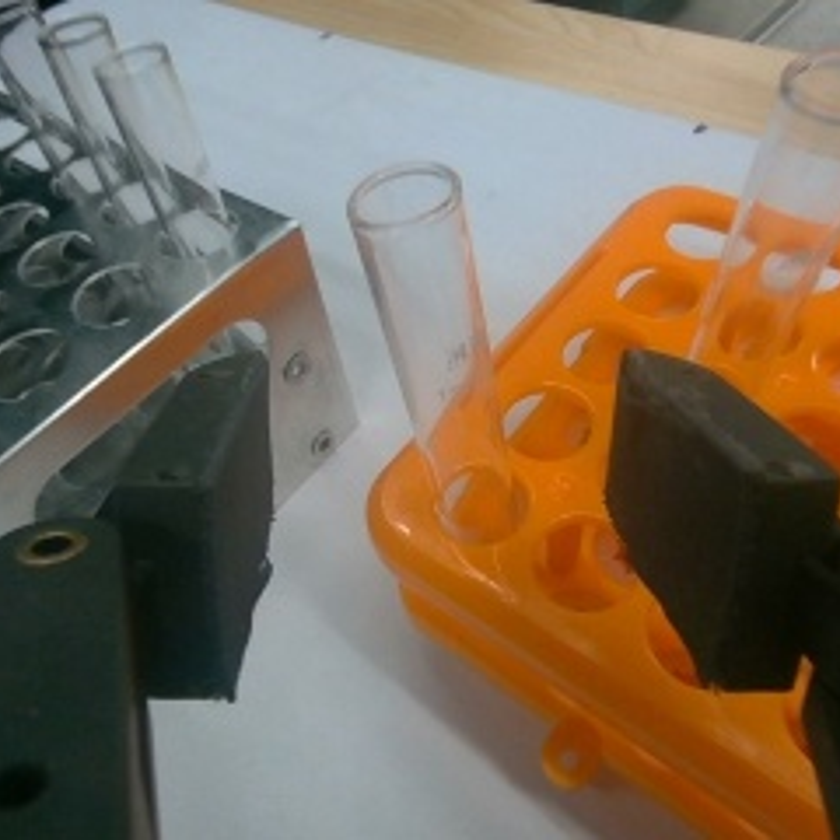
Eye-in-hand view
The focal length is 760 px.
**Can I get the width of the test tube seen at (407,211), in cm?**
Probably around 1.4 cm.

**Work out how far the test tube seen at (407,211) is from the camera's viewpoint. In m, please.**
0.099 m or so.

